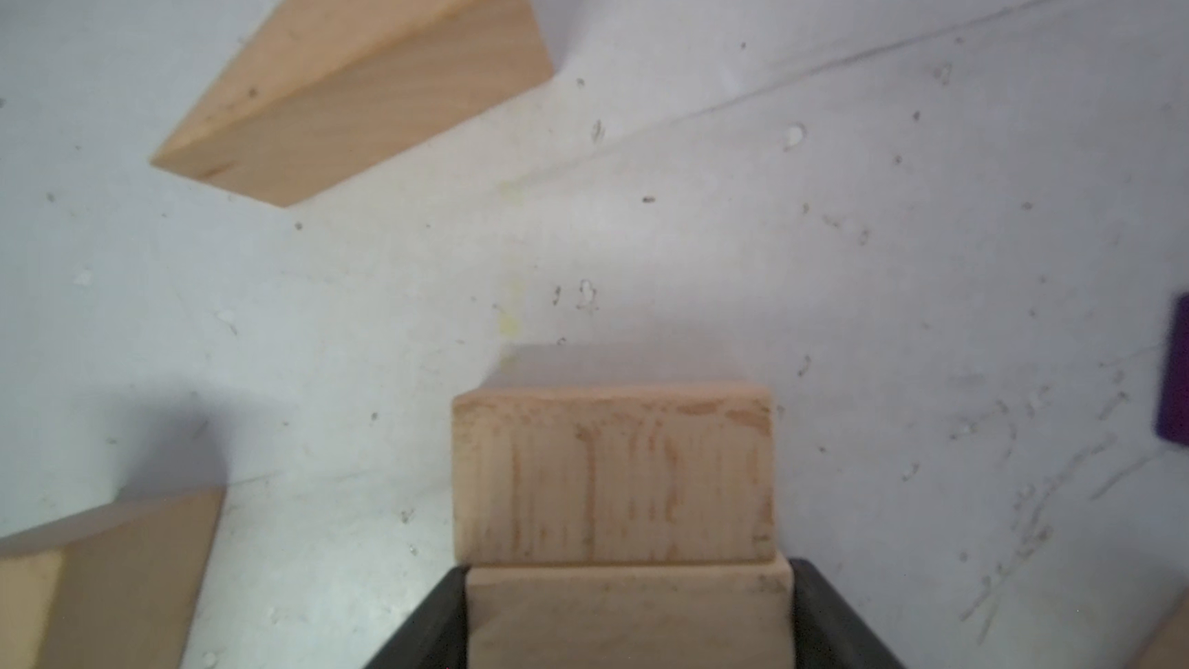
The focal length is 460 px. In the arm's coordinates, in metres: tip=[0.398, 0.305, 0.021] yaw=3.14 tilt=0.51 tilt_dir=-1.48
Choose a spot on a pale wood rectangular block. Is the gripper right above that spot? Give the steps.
Pale wood rectangular block: pixel (631, 650)
Where the gripper would land: (628, 591)
Gap right in the picture ≈ 0.002 m
Gap up in the picture ≈ -0.002 m
Picture right, in the arm's axes = (cos(yaw), sin(yaw)) = (cos(3.14), sin(3.14)) = (-1.000, 0.002)
Picture up, in the arm's axes = (-sin(yaw), cos(yaw)) = (-0.002, -1.000)
Move = gap right × picture right + gap up × picture up = 0.002 × (-1.000, 0.002) + (-0.002) × (-0.002, -1.000) = (-0.002, 0.002) m
Goal = tip + move = (0.398, 0.305) + (-0.002, 0.002) = (0.396, 0.307) m
Distance to move = √((-0.002)² + 0.002²) = 0.003 m
Lined up (within 0.02 m)? 0.003 < 0.02, so yes
